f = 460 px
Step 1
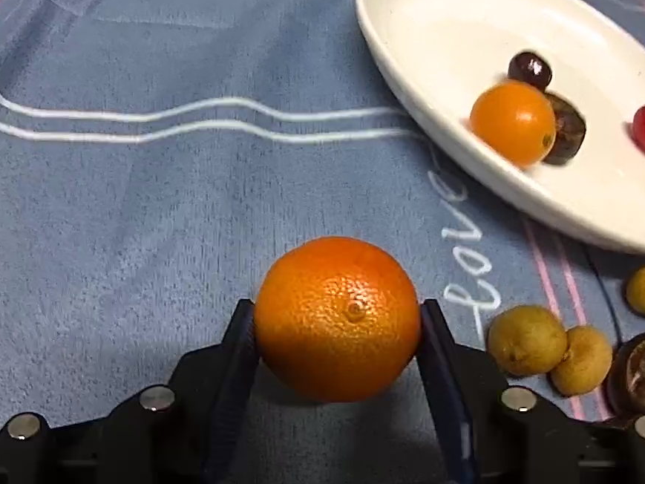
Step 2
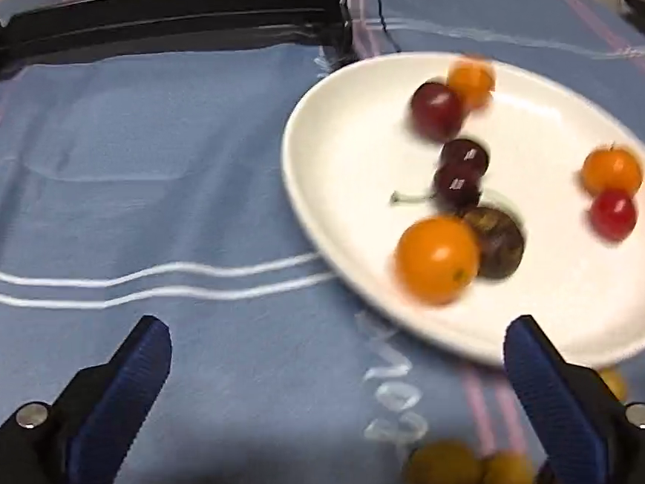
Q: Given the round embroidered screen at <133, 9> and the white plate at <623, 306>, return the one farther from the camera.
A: the round embroidered screen
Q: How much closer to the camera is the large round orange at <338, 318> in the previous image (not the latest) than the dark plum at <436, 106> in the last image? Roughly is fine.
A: 18cm
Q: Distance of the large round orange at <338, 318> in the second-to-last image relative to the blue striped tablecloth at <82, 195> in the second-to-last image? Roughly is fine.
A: 11cm
